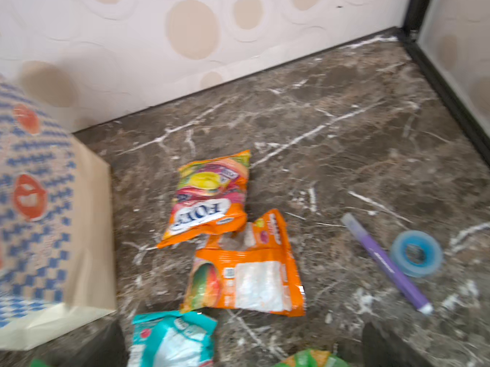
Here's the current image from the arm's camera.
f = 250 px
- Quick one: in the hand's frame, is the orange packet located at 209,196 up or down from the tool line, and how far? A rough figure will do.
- Down: 0.08 m
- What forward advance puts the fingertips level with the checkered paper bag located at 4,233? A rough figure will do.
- 0.14 m
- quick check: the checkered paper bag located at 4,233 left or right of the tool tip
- Left
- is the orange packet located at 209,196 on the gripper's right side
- No
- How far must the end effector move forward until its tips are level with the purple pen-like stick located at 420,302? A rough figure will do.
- 0.14 m
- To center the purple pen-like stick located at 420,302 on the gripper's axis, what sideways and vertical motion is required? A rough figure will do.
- Right: 0.19 m / down: 0.13 m
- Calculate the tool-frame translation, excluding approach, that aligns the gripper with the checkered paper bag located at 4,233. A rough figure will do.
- Left: 0.25 m / down: 0.06 m
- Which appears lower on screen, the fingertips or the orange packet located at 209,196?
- The fingertips
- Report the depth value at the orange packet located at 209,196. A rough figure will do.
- 0.38 m
